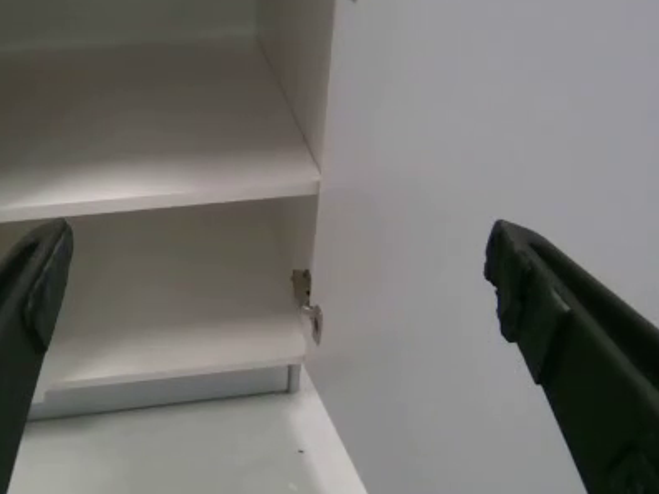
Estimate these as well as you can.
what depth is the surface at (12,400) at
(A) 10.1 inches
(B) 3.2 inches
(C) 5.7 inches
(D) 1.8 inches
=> (B)
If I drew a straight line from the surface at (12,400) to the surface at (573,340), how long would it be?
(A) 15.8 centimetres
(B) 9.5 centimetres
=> (B)
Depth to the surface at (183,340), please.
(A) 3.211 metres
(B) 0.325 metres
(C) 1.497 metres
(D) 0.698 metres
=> (D)
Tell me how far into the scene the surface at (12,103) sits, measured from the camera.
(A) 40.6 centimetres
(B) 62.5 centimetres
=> (B)
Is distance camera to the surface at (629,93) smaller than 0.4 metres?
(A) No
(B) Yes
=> (B)
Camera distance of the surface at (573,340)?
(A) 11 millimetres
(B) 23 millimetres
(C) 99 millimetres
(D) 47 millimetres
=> (C)
